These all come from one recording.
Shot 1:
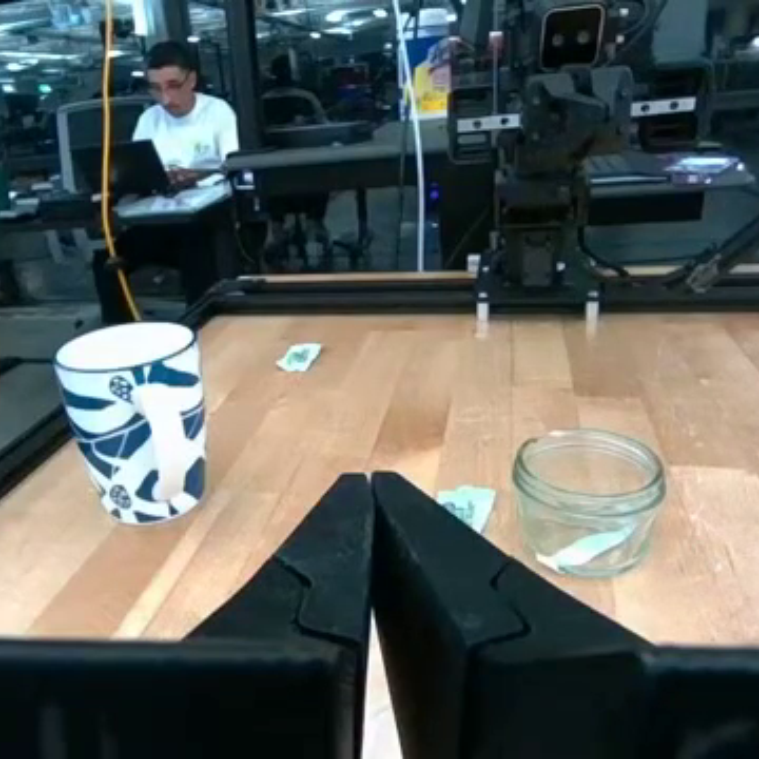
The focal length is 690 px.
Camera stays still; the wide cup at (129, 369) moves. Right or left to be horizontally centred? Right
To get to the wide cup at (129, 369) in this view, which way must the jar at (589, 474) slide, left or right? Left
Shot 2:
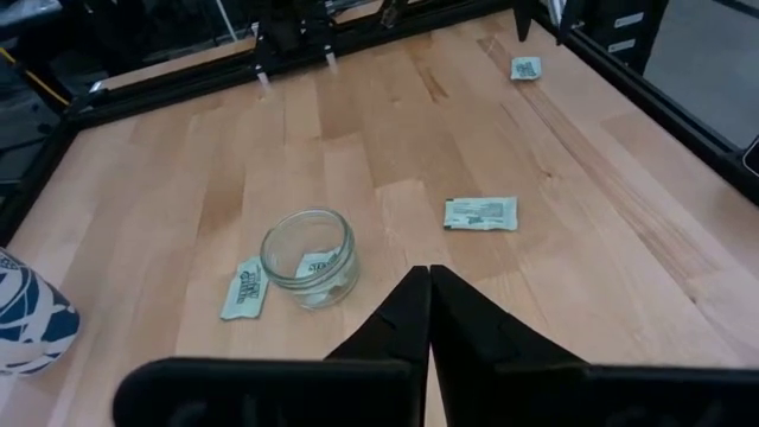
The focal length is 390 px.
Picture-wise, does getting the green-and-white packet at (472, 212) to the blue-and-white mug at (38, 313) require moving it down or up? Down
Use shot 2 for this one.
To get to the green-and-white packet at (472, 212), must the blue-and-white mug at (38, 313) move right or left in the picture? Right
